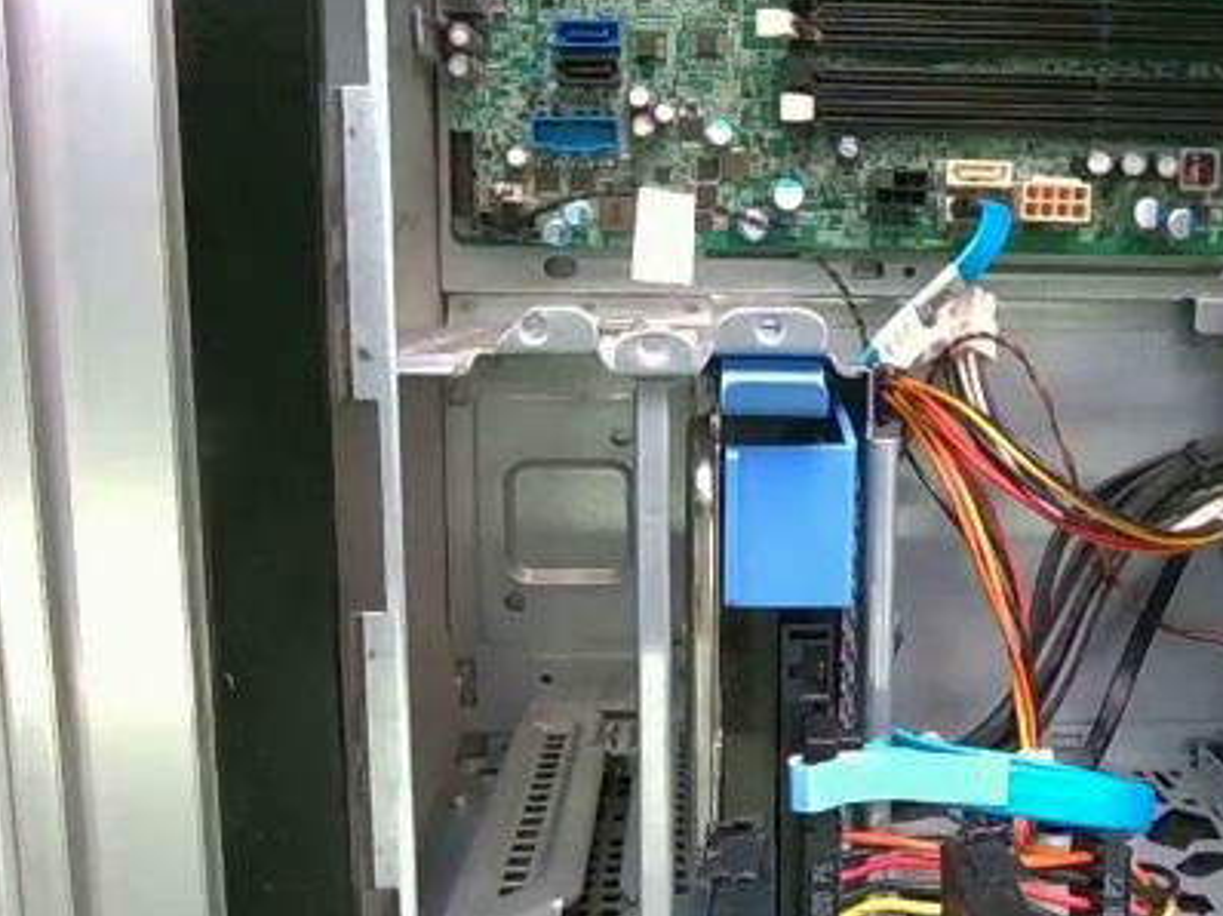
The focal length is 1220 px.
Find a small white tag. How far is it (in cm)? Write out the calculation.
Location: (662, 225)
Opposite edges: (663, 189), (663, 284)
Size in the image = 284 - 189 = 95 px
Actual size ≈ 2.2 cm
Depth = focal length · actual size / size in the image = 1220 · 2.2 / 95 = 28.3 cm
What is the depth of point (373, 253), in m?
0.178
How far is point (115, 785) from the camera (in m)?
0.361
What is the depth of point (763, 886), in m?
0.211
